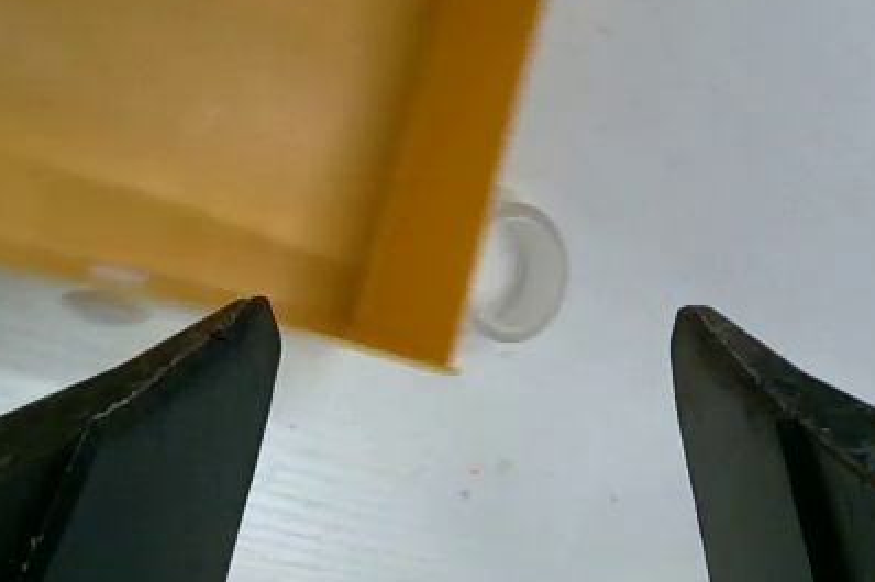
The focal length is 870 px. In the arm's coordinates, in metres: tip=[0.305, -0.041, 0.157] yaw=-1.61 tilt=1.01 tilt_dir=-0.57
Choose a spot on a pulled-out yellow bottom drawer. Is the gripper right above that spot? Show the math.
Pulled-out yellow bottom drawer: pixel (174, 9)
Where the gripper would land: (189, 256)
Error right in the image ≈ -0.004 m
Error up in the image ≈ 0.074 m
Image right, in the arm's axes = (cos(yaw), sin(yaw)) = (cos(-1.61), sin(-1.61)) = (-0.039, -0.999)
Image up, in the arm's axes = (-sin(yaw), cos(yaw)) = (0.999, -0.039)
Move = error right × image right + error up × image up = -0.004 × (-0.039, -0.999) + 0.074 × (0.999, -0.039) = (0.074, 0.001) m
Goal = tip + move = (0.305, -0.041) + (0.074, 0.001) = (0.379, -0.040) m
Distance to move = √(0.074² + 0.001²) = 0.074 m
Lined up (within 0.02 m)? 0.074 ≥ 0.02, so no
